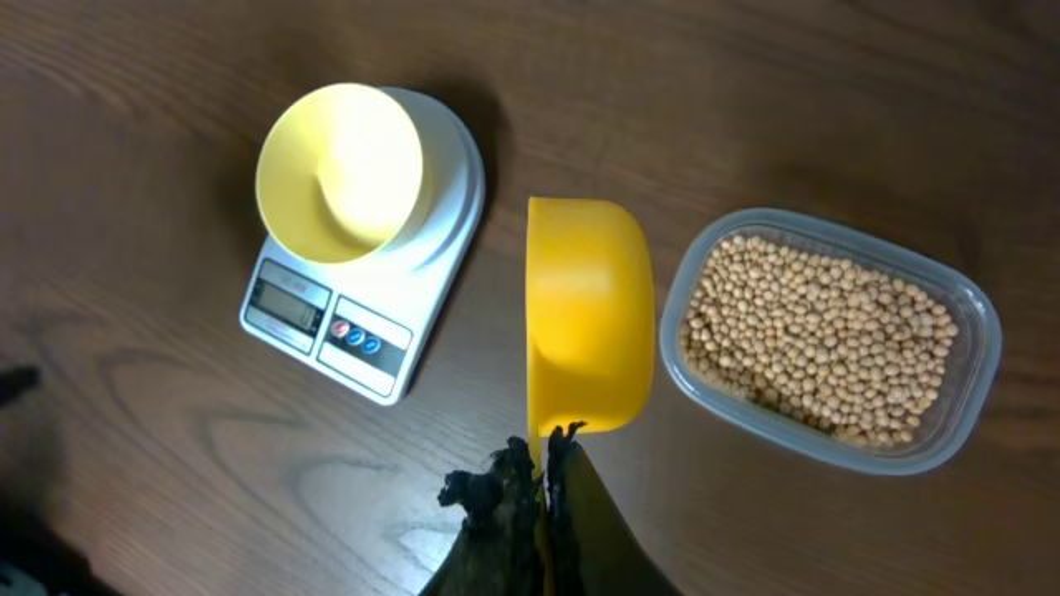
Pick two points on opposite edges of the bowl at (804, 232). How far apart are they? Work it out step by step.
Real size ≈ 12.2 cm
Edges: (789, 448), (868, 236)
Size in pixels = sqrt((868 - 789)^2 + (448 - 236)^2) = 226 px
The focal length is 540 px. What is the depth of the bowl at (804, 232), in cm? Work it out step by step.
Distance = focal length * real size / size in pixels = 540 * 12.2 / 226 = 29.2 cm
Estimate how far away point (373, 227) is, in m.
0.38
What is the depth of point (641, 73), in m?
0.39
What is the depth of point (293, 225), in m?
0.36
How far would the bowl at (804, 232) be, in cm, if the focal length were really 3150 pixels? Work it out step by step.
Distance = focal length * real size / size in pixels = 3150 * 12.2 / 226 = 170.0 cm
